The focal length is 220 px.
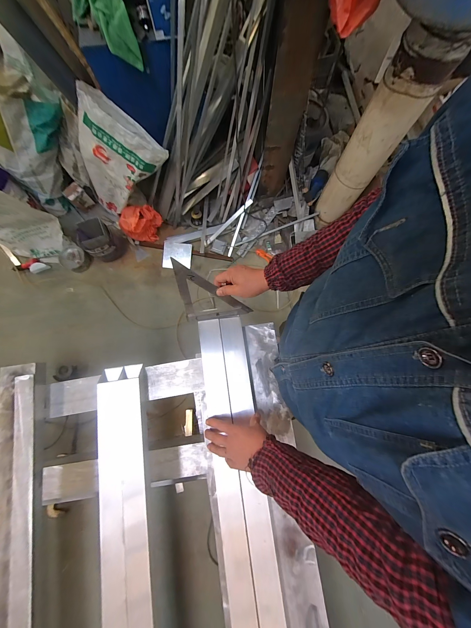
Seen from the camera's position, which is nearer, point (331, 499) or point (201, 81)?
point (331, 499)

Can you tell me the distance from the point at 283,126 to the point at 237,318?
1084 millimetres

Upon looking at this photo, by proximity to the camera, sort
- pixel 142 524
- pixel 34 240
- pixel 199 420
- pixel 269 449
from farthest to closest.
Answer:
pixel 34 240
pixel 199 420
pixel 142 524
pixel 269 449

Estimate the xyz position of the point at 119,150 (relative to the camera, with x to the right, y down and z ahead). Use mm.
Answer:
(-565, -799, 1086)

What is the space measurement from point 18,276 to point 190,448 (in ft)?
5.230

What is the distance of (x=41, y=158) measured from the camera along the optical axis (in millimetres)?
1240

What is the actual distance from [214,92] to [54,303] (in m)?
1.570

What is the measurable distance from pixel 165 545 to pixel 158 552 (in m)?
0.039

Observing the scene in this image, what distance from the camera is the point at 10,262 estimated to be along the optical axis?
145.6 cm

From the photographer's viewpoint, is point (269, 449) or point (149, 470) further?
point (149, 470)

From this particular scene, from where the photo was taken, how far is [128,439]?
0.621m

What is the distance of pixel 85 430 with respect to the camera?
137.6 centimetres

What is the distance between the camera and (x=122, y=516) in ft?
1.874

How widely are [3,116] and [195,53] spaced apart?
0.974m

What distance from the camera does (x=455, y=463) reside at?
0.466 feet

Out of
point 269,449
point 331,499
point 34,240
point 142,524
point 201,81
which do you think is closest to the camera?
point 331,499

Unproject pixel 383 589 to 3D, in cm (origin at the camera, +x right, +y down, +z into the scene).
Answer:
(16.4, 30.5, 24.7)

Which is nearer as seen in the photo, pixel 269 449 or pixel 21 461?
pixel 269 449

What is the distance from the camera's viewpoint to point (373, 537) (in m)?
0.272

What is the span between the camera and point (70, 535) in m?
1.197

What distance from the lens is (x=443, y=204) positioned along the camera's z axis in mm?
181

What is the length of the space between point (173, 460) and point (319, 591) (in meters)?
0.504

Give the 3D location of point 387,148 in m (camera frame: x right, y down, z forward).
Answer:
(0.650, -0.709, 0.956)
